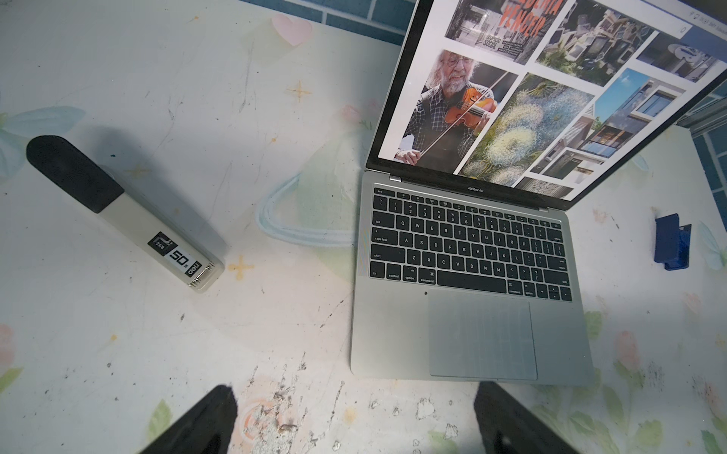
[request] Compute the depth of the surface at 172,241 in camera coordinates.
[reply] 20.9 cm.
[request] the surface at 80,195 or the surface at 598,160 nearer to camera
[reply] The surface at 80,195.
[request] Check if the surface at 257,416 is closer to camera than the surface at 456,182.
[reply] Yes.
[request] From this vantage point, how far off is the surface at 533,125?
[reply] 26.1 cm.
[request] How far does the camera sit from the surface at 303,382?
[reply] 24.3 cm.
